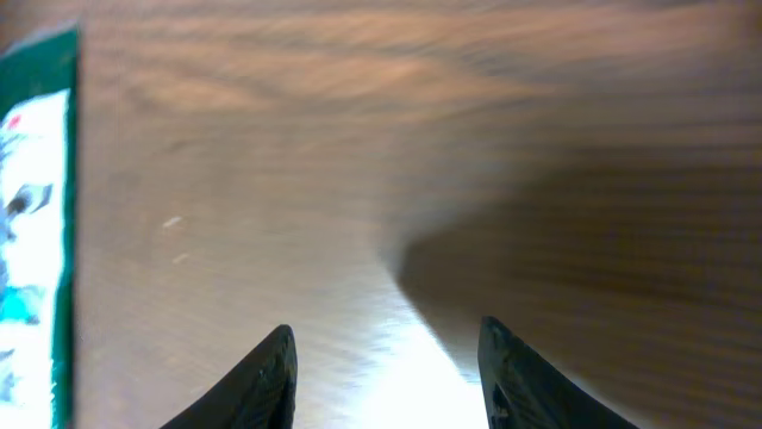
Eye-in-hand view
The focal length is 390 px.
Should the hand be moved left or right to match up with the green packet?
left

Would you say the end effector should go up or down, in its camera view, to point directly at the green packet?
up

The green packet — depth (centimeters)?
24.1 centimetres

